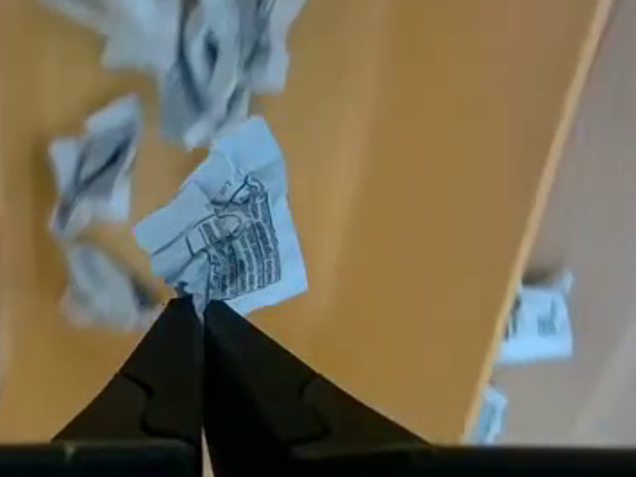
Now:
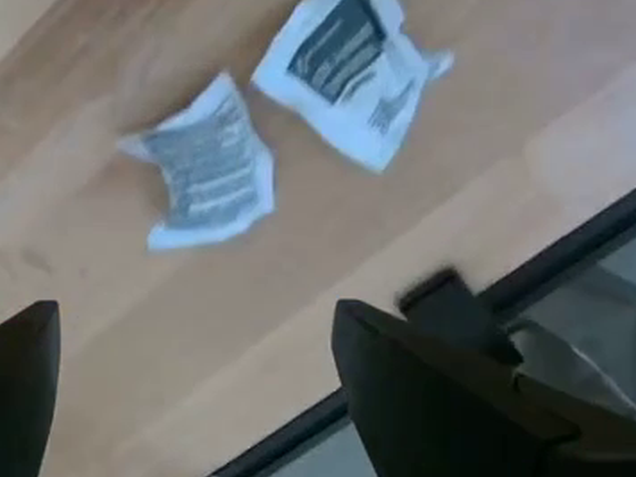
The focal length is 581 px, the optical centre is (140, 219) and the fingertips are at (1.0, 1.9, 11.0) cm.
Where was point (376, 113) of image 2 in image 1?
[540, 327]
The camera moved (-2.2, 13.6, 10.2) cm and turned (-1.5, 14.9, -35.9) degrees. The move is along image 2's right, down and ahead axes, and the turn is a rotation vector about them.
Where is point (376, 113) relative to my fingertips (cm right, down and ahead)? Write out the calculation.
Same point in image 1: (540, 327)
Lens distortion: small
With the camera's turn undone = (540, 327) rotated by (1.5, -14.9, 35.9) degrees = (240, 448)
Parallax in y = 448 - 113 = 335 px
Pixels from centre = 448 - 219 = 229 px
Depth = (focal length · move down - pixels from centre · move ahead) / parallax = (581 · 13.6 - 229 · 10.2) / 335 = (7901.6 - 2335.8) / 335 = 5565.8 / 335 = 16.6 cm
Right of the camera = (x - centre x) · depth / focal length = (376 - 140) · 16.6 / 581 = 6.7 cm
Down from the camera = (y - centre y) · depth / focal length = (113 - 219) · 16.6 / 581 = -3.0 cm
From the fingertips = (right, down, depth) - fingertips = (6.7, -3.0, 16.6) - (1.0, 1.9, 11.0) = (5.7, -4.9, 5.6) cm
If I closed now, would that point be between the fingertips? no
